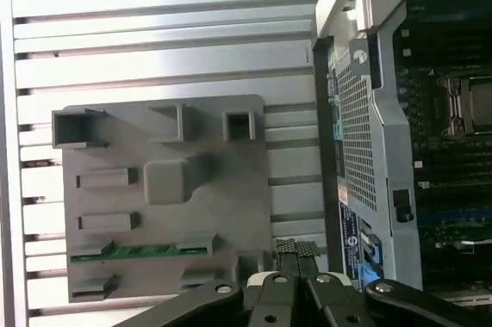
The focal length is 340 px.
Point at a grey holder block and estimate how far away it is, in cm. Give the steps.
Position in the image: (117, 176)
Edge pixels: (75, 180), (137, 176)
Size in the image = √((137 - 75)² + (180 - 176)²) = 62 px
Physical size ≈ 6.3 cm
Depth = focal length · physical size / size in the image = 340 · 6.3 / 62 = 34.5 cm
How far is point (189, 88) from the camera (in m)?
0.374
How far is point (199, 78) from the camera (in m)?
0.375
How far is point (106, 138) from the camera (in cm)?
36.3
